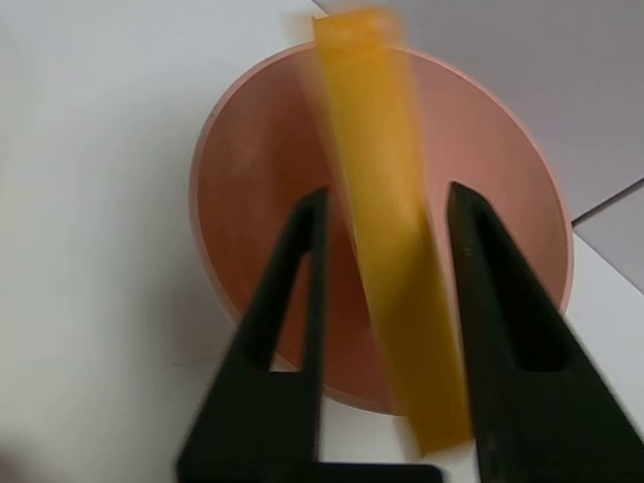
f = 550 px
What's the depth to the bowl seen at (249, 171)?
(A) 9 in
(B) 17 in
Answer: (A)
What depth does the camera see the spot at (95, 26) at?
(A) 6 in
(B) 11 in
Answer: (B)
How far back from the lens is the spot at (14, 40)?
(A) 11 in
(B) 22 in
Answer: (A)
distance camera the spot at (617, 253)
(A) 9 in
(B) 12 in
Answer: (B)
